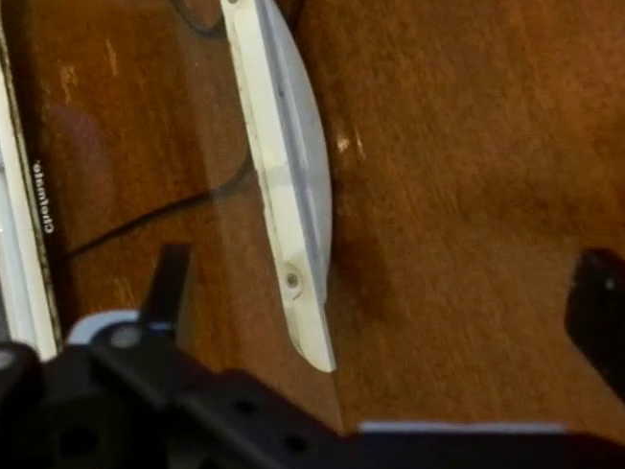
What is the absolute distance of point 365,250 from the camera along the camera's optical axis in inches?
12.15

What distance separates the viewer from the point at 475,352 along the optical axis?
293 mm

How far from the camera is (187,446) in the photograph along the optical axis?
0.307ft

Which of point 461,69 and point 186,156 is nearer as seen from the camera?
point 461,69

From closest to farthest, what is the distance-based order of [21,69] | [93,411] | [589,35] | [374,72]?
[93,411] < [589,35] < [374,72] < [21,69]

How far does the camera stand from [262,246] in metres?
0.33

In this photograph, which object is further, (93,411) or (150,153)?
(150,153)

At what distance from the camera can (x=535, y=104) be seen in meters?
0.27

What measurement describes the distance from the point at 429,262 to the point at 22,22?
0.26m

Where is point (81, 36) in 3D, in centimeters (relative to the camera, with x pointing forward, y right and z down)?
(36.4, -12.5, -10.6)

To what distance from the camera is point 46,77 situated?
377 millimetres

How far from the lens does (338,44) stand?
0.30m

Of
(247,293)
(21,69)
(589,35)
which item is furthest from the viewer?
(21,69)

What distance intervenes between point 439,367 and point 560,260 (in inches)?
2.59

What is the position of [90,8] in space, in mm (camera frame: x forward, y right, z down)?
(359, -118, -120)

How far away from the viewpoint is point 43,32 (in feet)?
1.23

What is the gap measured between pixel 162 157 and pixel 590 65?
0.20m

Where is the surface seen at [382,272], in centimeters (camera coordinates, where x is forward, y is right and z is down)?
(30.6, 2.9, 1.6)

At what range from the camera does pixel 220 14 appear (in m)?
0.33

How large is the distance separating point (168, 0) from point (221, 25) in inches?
1.38

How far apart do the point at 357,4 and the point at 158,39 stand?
106 millimetres

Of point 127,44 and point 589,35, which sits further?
point 127,44

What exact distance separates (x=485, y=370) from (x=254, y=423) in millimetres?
219
